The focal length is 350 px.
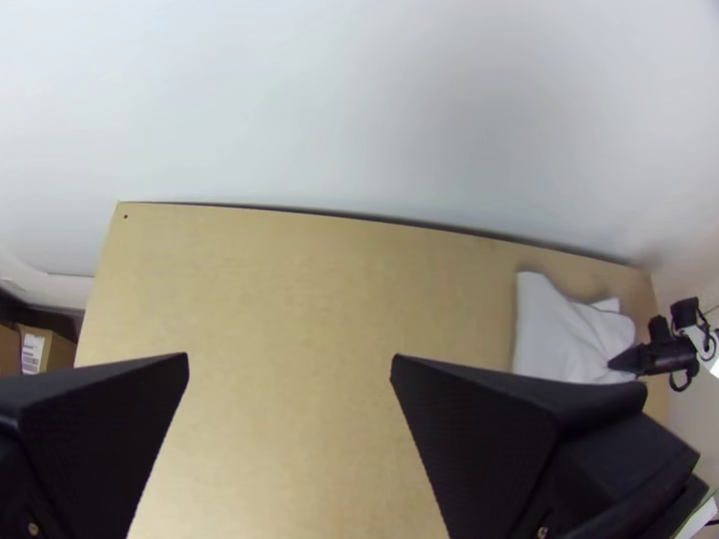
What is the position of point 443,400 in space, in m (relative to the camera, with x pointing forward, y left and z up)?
(0.080, -0.022, -0.032)

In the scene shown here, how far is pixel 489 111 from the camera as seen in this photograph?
1.168 ft

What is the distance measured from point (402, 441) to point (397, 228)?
307 mm

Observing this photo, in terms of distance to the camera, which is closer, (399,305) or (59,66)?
(59,66)

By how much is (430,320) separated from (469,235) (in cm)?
21.3

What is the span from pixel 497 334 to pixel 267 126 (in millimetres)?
430

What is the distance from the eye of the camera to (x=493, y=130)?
1.257 feet

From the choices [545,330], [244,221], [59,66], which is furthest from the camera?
[545,330]

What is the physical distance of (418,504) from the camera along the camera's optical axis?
0.363 metres

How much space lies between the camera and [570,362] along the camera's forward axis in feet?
1.649

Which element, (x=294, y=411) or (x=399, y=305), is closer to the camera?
(x=294, y=411)

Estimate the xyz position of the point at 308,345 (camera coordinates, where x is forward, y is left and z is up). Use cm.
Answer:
(41.8, 6.2, -9.5)

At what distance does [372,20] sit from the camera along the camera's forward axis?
25.1cm

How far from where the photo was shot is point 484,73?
1.005ft

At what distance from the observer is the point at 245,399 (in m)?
0.371

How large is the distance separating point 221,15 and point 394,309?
15.89 inches

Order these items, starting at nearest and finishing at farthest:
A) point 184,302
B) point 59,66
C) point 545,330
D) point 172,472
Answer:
point 59,66 → point 172,472 → point 184,302 → point 545,330

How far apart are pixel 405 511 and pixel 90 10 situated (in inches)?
25.66

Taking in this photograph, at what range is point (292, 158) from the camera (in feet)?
1.348

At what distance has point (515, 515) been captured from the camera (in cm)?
5.0

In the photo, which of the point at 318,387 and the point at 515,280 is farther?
the point at 515,280

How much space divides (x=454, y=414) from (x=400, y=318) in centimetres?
39.2

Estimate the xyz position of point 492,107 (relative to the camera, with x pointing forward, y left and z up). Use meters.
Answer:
(0.350, -0.164, 0.185)
